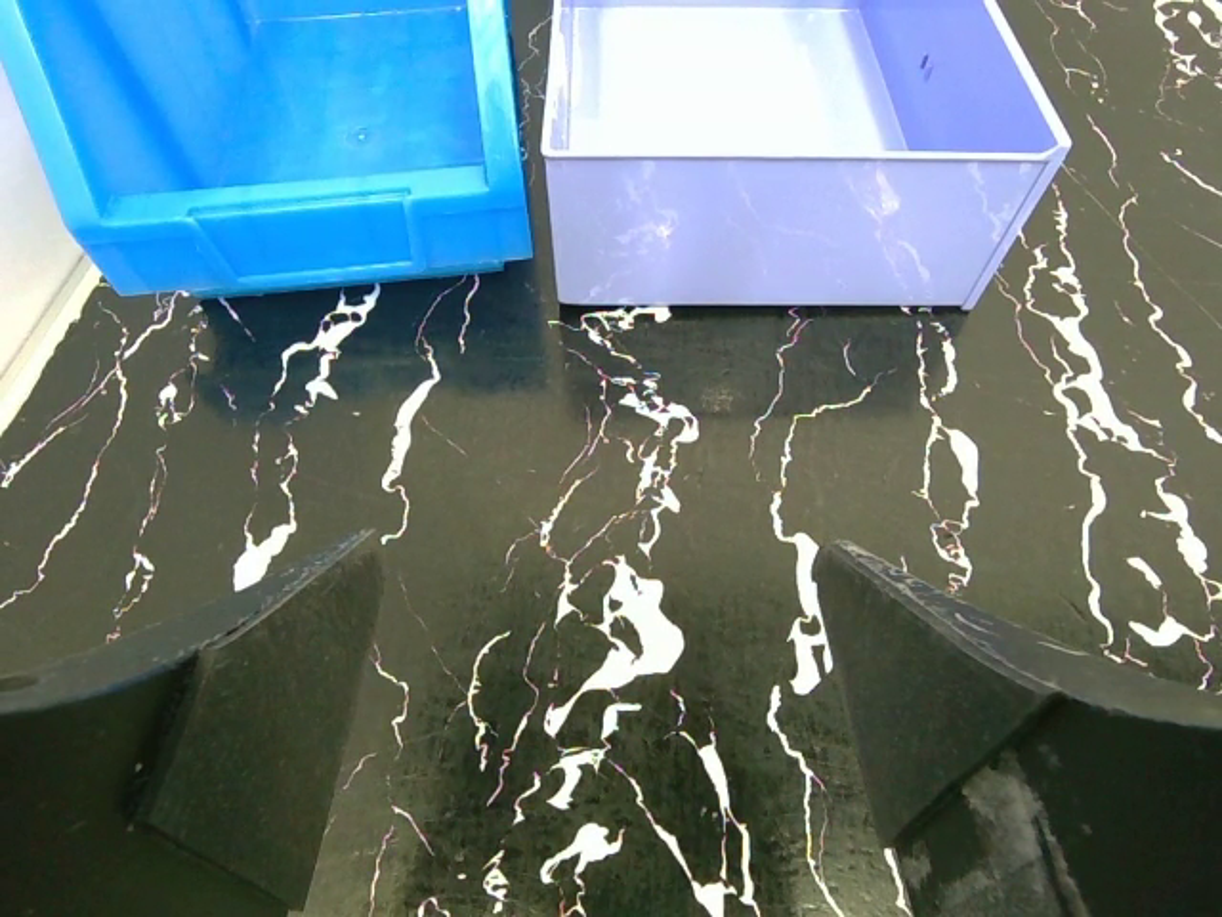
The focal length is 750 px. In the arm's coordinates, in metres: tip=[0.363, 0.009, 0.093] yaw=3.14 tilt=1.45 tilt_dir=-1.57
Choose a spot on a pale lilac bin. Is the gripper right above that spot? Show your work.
Pale lilac bin: at (804, 182)
Where the gripper would land: (609, 687)
Error right in the picture ~ 0.064 m
Error up in the picture ~ 0.145 m
Picture right, in the arm's axes = (cos(yaw), sin(yaw)) = (cos(3.14), sin(3.14)) = (-1.000, 0.002)
Picture up, in the arm's axes = (-sin(yaw), cos(yaw)) = (-0.002, -1.000)
Move = error right * picture right + error up * picture up = 0.064 * (-1.000, 0.002) + 0.145 * (-0.002, -1.000) = (-0.064, -0.145) m
Goal = tip + move = (0.363, 0.009) + (-0.064, -0.145) = (0.299, -0.136) m
Length of the move = sqrt((-0.064)**2 + (-0.145)**2) = 0.158 m
Lined up (within 0.02 m)? 0.158 >= 0.02, so no
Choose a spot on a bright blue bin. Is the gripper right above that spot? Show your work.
Bright blue bin: at (231, 144)
Where the gripper would land: (609, 687)
Error right in the picture ~ -0.176 m
Error up in the picture ~ 0.246 m
Picture right, in the arm's axes = (cos(yaw), sin(yaw)) = (cos(3.14), sin(3.14)) = (-1.000, 0.002)
Picture up, in the arm's axes = (-sin(yaw), cos(yaw)) = (-0.002, -1.000)
Move = error right * picture right + error up * picture up = -0.176 * (-1.000, 0.002) + 0.246 * (-0.002, -1.000) = (0.176, -0.246) m
Goal = tip + move = (0.363, 0.009) + (0.176, -0.246) = (0.539, -0.237) m
Length of the move = sqrt(0.176**2 + (-0.246)**2) = 0.302 m
Lined up (within 0.02 m)? 0.302 >= 0.02, so no
